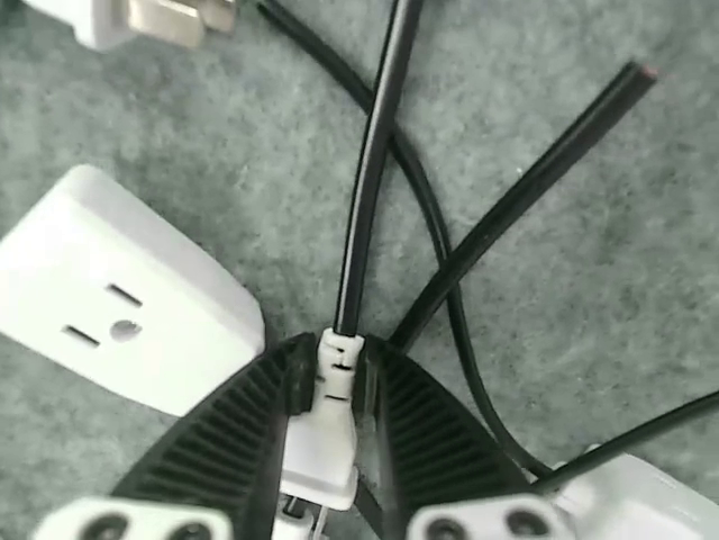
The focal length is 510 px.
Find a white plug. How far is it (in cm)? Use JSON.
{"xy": [321, 443], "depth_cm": 12.5}
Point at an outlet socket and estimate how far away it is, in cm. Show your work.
Position in the image: (111, 303)
Opposite edges: (73, 370), (180, 233)
Size in the image = sqrt((180 - 73)^2 + (370 - 233)^2) = 174 px
Real size: about 3.7 cm
Distance from the camera = focal length * real size / size in the image = 510 * 3.7 / 174 = 10.8 cm
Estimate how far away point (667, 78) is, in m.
0.109
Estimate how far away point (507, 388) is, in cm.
13.4
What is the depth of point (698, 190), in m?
0.117
